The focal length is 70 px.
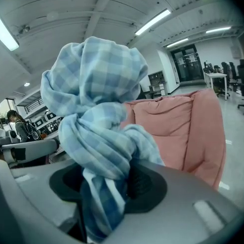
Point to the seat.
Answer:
(177, 127)

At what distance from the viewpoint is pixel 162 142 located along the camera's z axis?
1.489 ft

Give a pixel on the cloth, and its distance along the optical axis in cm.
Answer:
[98,107], 8.0 cm

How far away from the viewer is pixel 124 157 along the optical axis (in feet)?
0.251

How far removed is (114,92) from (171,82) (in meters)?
4.950

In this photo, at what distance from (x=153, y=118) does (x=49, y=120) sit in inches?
89.62

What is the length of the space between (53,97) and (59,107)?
1.7 cm

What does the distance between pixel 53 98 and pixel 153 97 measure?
4.559 metres

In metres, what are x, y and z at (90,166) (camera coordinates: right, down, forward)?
(-0.028, 0.042, 0.060)

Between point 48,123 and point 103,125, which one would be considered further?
point 48,123

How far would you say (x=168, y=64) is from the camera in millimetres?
3333

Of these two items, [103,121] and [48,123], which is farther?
[48,123]

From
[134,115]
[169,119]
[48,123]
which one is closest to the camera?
[169,119]

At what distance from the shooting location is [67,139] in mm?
58

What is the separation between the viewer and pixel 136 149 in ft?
0.294

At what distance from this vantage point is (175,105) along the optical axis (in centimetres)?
38.1

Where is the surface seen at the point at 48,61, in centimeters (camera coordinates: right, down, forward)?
(-225.5, -202.9, 125.8)

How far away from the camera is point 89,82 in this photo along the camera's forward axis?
74mm

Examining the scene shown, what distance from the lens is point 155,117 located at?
461mm
